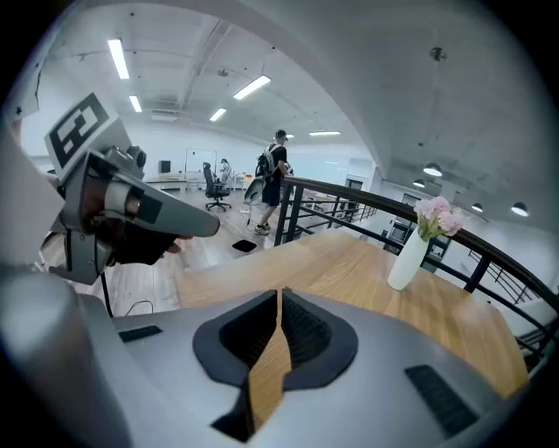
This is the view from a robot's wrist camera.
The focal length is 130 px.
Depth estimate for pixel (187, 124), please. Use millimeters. 3540 millimeters, roughly.
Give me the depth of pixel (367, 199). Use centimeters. 71.0 centimeters.
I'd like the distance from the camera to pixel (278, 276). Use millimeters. That's 333 millimeters.
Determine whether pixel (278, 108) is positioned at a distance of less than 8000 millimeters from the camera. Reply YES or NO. YES.
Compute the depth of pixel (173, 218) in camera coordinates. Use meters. 0.094 meters.
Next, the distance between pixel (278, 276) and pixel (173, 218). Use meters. About 0.290 meters.
